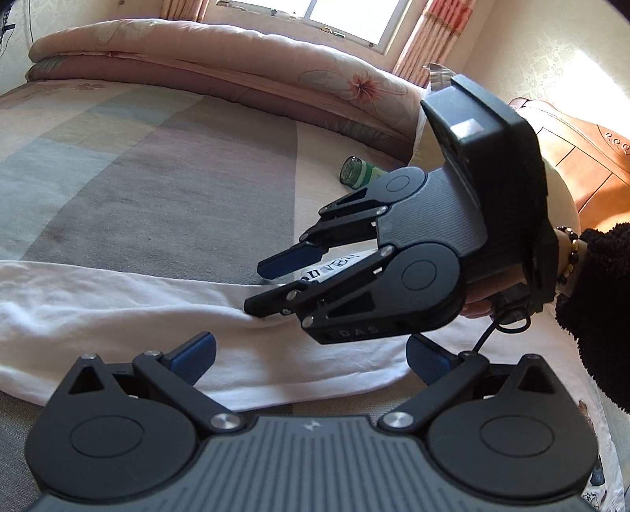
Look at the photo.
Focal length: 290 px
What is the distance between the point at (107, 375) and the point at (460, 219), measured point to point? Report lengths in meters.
0.166 metres
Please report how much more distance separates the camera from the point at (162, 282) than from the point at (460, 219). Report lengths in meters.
0.064 metres
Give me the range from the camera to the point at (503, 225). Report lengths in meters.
0.108 metres
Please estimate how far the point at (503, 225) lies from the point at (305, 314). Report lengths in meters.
0.118 metres
